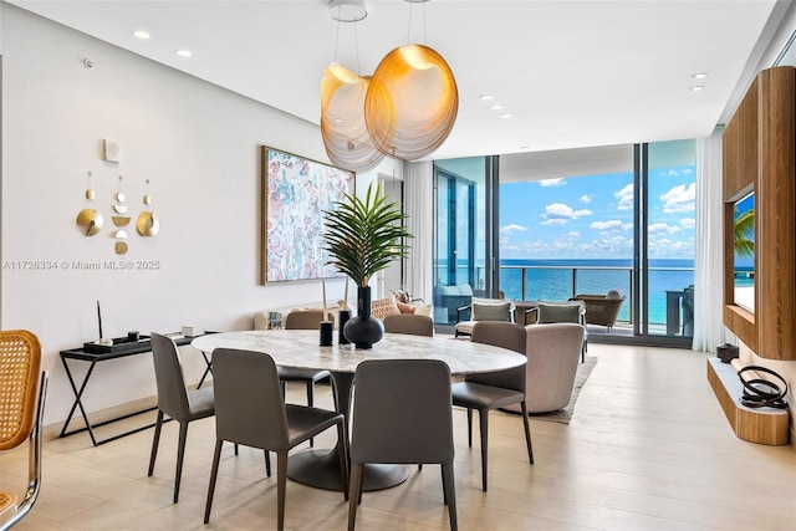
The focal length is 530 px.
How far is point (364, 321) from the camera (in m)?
2.971
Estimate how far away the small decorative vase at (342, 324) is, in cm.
318.2
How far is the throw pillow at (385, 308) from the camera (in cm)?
646.5
